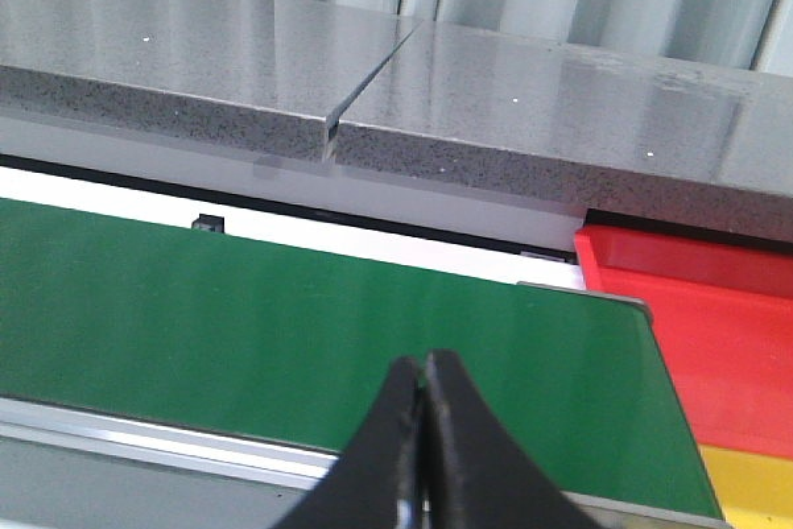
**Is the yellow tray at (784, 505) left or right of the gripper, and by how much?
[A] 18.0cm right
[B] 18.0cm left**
A

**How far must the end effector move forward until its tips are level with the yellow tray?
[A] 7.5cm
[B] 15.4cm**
B

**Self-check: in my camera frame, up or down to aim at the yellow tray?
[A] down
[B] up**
A

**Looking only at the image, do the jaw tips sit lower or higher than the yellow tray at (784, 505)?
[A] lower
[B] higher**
B

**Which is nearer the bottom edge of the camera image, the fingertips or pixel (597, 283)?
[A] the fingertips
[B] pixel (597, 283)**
A

